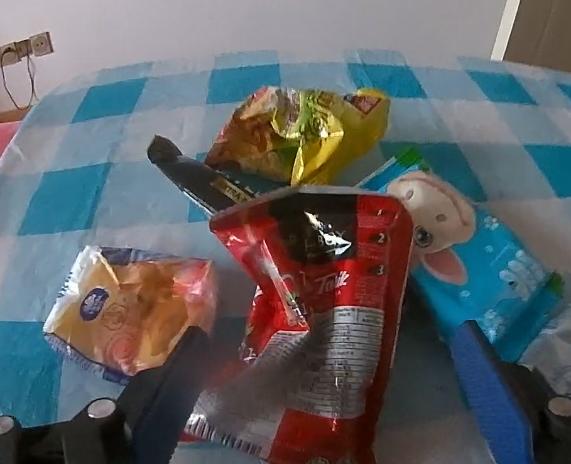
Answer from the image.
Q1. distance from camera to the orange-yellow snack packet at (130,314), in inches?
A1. 5.9

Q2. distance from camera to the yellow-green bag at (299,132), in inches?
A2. 7.6

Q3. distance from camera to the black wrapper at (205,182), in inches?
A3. 7.2

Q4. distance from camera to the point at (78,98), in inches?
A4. 11.2

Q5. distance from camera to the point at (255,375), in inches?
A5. 4.6

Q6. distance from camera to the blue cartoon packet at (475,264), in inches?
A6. 5.6

